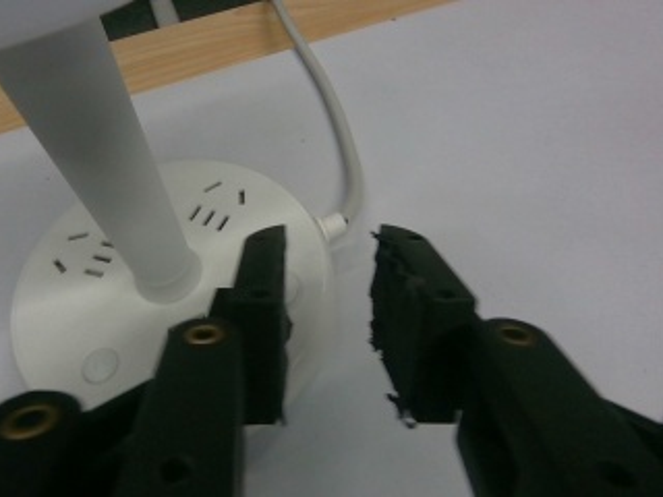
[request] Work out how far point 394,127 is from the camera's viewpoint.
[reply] 24 cm
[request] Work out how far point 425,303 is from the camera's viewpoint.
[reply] 8 cm
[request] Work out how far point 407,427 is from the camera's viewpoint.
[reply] 16 cm
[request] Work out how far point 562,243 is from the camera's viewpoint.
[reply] 21 cm
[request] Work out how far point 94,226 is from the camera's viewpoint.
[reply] 17 cm
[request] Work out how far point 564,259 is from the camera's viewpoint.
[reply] 20 cm
